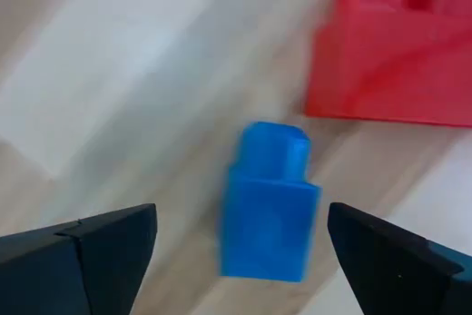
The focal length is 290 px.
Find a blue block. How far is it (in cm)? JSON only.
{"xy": [271, 200], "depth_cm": 10.8}
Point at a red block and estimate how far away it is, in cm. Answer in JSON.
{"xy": [408, 59], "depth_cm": 10.4}
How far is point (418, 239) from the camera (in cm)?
7.5
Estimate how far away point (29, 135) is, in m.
0.126
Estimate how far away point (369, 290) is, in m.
0.082
